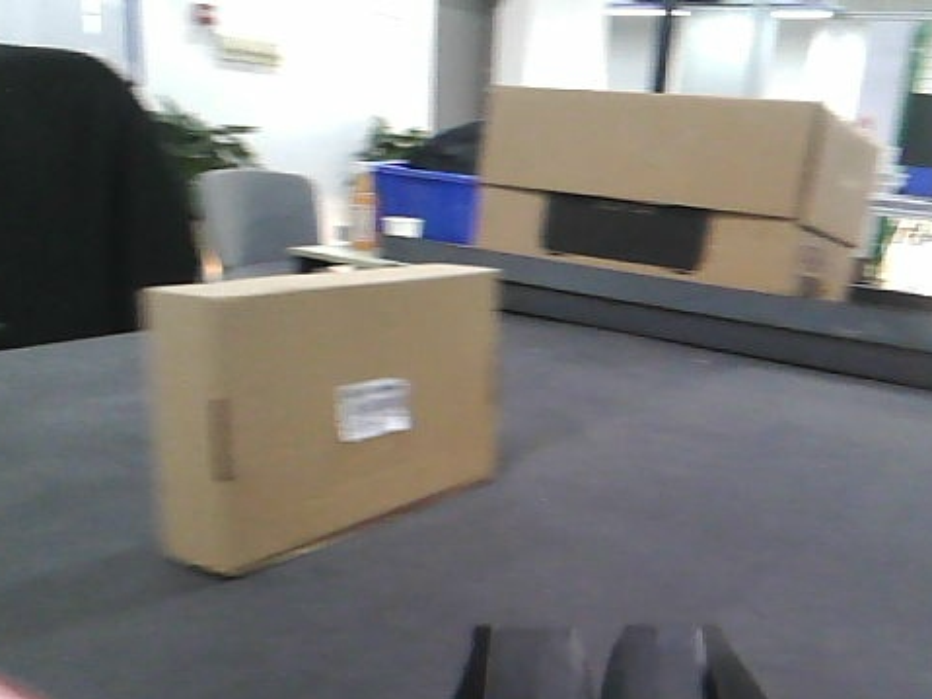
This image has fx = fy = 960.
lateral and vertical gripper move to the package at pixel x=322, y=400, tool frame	left by 0.148 m and down by 0.101 m
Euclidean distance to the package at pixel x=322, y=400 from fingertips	0.444 m
